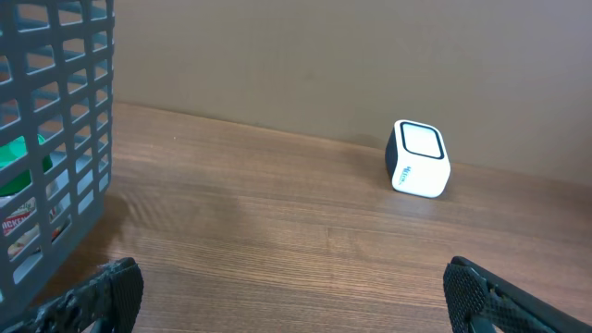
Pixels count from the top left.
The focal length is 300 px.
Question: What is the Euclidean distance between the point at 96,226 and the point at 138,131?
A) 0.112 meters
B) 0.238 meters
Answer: B)

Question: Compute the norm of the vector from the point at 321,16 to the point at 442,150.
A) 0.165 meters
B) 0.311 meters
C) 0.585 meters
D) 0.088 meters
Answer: B)

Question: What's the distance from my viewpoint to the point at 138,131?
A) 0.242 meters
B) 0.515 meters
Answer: B)

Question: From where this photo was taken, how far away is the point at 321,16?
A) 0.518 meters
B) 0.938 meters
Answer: A)

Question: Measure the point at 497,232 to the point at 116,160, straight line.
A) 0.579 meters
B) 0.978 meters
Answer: A)

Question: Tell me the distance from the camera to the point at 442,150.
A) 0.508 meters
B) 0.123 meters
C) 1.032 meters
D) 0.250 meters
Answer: A)

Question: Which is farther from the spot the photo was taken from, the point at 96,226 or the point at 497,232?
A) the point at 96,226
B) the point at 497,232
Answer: B)

